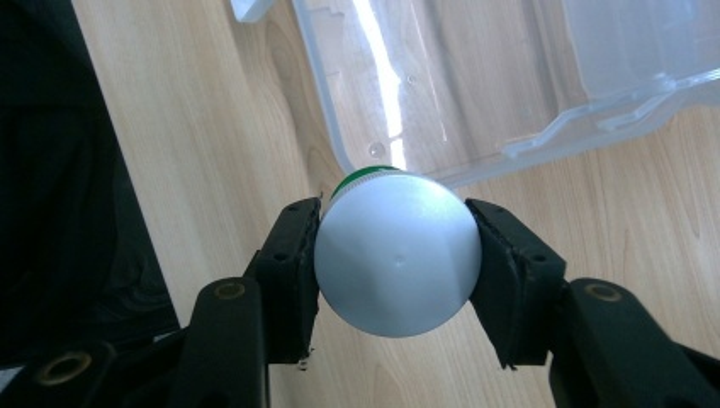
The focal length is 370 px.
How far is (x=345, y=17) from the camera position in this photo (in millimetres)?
273

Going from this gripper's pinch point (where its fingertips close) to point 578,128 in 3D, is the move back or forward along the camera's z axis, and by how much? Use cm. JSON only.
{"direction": "forward", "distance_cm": 7.4}

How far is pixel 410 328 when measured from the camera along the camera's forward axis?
0.090m

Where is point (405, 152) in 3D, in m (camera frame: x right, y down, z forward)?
(0.035, -0.040, 0.281)

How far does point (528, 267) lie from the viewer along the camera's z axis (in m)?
0.071

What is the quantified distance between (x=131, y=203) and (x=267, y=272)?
327mm

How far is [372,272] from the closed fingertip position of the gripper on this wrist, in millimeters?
27

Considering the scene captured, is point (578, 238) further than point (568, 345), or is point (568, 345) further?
point (578, 238)

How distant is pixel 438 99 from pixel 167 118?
0.202m

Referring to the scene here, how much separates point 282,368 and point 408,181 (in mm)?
246

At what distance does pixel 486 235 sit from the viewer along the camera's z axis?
0.087 meters

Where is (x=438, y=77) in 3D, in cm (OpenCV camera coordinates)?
(6.1, -9.7, 28.0)

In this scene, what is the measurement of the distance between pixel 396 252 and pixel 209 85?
239 mm

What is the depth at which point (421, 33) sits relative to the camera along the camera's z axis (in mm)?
277

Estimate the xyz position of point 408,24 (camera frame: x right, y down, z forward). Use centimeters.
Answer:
(3.8, -13.6, 27.6)

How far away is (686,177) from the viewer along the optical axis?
299 millimetres

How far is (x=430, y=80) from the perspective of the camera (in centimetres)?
27.9

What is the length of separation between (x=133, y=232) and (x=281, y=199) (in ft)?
0.564

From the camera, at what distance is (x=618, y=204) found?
0.971 ft

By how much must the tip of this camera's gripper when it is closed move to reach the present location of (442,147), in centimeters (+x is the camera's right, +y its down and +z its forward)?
(5.5, -5.3, 17.1)

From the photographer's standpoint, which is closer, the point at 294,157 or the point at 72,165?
the point at 294,157

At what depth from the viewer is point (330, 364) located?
285 millimetres

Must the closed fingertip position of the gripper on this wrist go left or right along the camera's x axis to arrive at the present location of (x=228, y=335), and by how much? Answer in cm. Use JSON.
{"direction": "left", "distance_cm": 3.0}

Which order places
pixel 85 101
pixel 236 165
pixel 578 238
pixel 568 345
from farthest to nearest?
pixel 85 101 → pixel 578 238 → pixel 236 165 → pixel 568 345

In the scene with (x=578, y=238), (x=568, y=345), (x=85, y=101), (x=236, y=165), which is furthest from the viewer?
(x=85, y=101)

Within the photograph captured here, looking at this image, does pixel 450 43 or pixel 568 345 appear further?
pixel 450 43

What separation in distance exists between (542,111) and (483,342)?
7.42 inches
